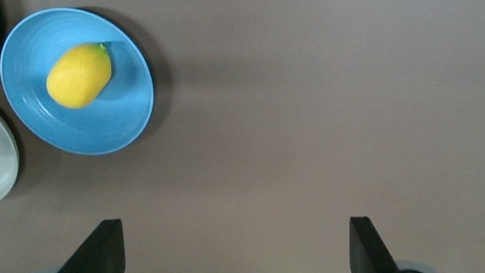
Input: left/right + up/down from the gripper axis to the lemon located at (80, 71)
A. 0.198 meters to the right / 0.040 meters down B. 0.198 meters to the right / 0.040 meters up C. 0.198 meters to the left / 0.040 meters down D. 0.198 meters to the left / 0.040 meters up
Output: D.
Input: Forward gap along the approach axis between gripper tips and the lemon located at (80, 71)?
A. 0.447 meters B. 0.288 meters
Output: B.
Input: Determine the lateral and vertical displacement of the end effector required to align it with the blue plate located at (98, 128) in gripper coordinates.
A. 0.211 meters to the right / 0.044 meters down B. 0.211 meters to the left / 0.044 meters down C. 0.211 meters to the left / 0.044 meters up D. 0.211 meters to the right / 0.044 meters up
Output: B.
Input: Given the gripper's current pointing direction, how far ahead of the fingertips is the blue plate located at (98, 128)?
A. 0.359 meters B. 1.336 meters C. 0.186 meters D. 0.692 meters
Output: A.
